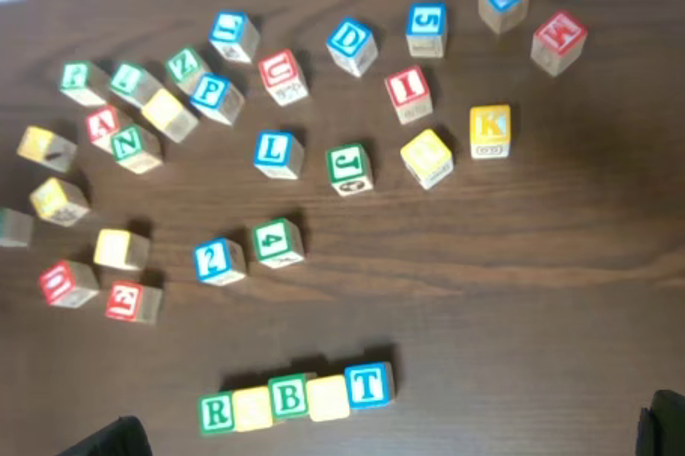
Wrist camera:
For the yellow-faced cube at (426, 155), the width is 0.034 meters.
